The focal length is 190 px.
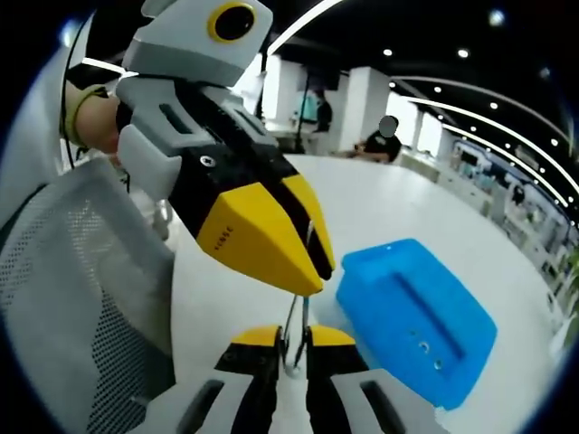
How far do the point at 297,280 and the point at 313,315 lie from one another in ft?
0.412

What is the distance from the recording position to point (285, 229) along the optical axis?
63 mm

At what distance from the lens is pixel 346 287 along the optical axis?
0.168 metres

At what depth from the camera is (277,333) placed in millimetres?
87

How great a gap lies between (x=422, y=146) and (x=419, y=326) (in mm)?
6202

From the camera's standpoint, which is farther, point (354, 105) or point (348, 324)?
point (354, 105)

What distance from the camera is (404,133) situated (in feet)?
13.496

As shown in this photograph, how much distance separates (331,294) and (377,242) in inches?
5.58

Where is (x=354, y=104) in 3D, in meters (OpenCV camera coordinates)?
(1.294, -2.638, 3.189)

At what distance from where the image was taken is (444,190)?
0.800 meters

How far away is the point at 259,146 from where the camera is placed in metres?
0.087

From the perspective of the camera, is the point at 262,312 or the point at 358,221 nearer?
the point at 262,312

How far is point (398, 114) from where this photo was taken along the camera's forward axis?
12.369 feet

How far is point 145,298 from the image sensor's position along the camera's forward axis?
0.482 feet

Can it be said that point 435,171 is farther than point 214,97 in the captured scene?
Yes

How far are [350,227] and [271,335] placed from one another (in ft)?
0.867

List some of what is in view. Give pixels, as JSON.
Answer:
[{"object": "tweezers", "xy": [305, 307]}]

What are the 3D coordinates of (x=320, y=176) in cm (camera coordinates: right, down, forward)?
(8.4, -15.9, 53.9)
